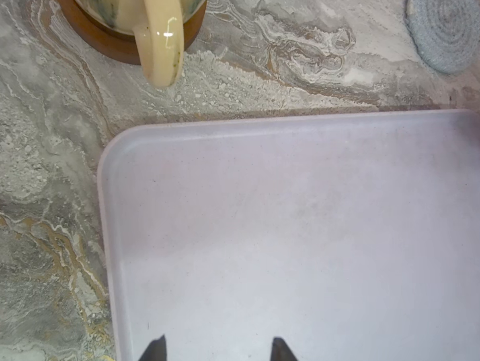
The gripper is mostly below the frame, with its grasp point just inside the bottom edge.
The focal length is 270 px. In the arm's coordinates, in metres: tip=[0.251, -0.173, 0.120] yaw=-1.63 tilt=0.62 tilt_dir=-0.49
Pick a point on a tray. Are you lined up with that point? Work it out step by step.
Tray: pixel (322, 231)
Where the gripper would land if it went straight down: (177, 286)
Offset right in the picture ≈ 0.123 m
Offset up in the picture ≈ 0.035 m
Picture right, in the arm's axes = (cos(yaw), sin(yaw)) = (cos(-1.63), sin(-1.63)) = (-0.059, -0.998)
Picture up, in the arm's axes = (-sin(yaw), cos(yaw)) = (0.998, -0.059)
Move = offset right × picture right + offset up × picture up = 0.123 × (-0.059, -0.998) + 0.035 × (0.998, -0.059) = (0.028, -0.125) m
Goal = tip + move = (0.251, -0.173) + (0.028, -0.125) = (0.279, -0.298) m
Distance to move = √(0.028² + (-0.125)²) = 0.128 m
Lined up (within 0.02 m)? 0.128 ≥ 0.02, so no
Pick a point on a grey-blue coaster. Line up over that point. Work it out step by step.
Grey-blue coaster: pixel (442, 5)
Where the gripper would land if it went straight down: (177, 286)
Offset right in the picture ≈ 0.279 m
Offset up in the picture ≈ 0.258 m
Picture right, in the arm's axes = (cos(yaw), sin(yaw)) = (cos(-1.63), sin(-1.63)) = (-0.059, -0.998)
Picture up, in the arm's axes = (-sin(yaw), cos(yaw)) = (0.998, -0.059)
Move = offset right × picture right + offset up × picture up = 0.279 × (-0.059, -0.998) + 0.258 × (0.998, -0.059) = (0.241, -0.294) m
Goal = tip + move = (0.251, -0.173) + (0.241, -0.294) = (0.492, -0.467) m
Distance to move = √(0.241² + (-0.294)²) = 0.380 m
Already lined up (within 0.02 m)? 0.380 ≥ 0.02, so no
